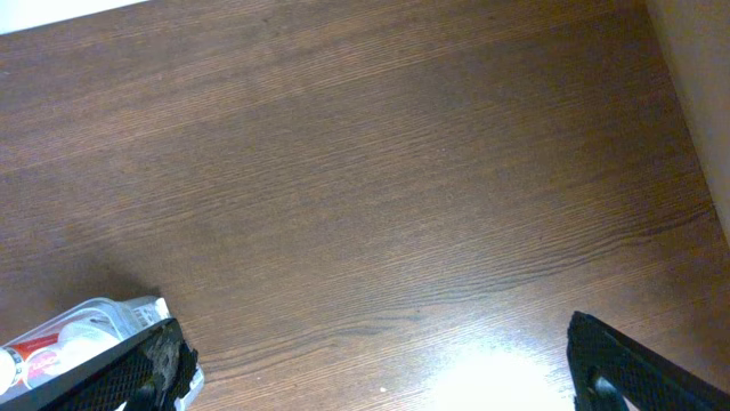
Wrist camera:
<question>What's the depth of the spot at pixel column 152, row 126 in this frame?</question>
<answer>about 15.7 in</answer>
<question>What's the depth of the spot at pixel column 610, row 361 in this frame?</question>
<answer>about 2.9 in</answer>
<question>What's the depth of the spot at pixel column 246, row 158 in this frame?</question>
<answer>about 15.8 in</answer>
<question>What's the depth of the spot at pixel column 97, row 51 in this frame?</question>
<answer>about 15.8 in</answer>
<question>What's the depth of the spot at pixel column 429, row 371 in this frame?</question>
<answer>about 15.7 in</answer>
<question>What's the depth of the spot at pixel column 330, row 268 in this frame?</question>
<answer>about 15.7 in</answer>
